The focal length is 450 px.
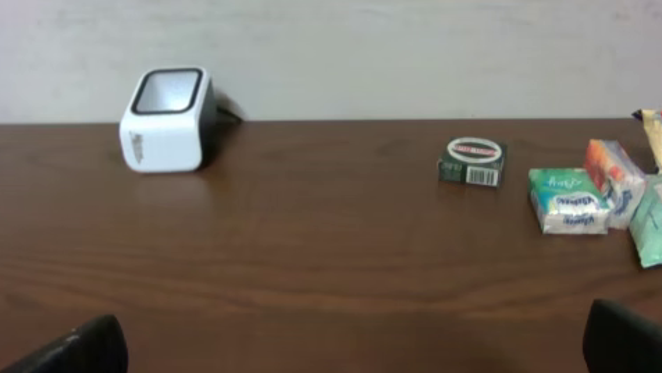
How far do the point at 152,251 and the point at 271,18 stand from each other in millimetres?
314

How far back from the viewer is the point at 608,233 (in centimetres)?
37.8

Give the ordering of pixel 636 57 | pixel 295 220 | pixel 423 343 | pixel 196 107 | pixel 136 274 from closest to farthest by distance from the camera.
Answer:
pixel 423 343 < pixel 136 274 < pixel 295 220 < pixel 196 107 < pixel 636 57

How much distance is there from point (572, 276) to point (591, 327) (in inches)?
11.08

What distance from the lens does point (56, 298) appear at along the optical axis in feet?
1.159

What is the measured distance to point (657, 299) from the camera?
0.312 metres

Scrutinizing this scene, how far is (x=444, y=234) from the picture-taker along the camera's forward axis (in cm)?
39.2

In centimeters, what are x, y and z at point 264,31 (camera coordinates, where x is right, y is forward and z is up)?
(-8.1, 56.0, 19.2)

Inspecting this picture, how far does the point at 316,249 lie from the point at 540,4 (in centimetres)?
39.5

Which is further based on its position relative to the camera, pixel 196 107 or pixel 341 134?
pixel 341 134

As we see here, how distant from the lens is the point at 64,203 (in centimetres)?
47.0

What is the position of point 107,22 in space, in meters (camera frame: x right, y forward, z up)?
(-0.280, 0.571, 0.205)

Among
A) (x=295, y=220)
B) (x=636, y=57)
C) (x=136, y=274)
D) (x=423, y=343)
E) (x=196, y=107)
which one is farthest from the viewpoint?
(x=636, y=57)

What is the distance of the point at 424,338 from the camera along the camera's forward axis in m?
0.299

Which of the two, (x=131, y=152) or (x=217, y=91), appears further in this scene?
(x=217, y=91)

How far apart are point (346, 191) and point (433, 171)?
0.324ft

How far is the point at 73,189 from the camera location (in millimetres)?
495

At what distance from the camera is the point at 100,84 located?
0.617 metres

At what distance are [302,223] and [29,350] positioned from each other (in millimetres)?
223

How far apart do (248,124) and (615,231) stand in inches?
17.72

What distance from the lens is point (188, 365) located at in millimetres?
293

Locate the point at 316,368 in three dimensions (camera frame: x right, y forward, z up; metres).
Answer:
(-0.009, 0.286, -0.115)
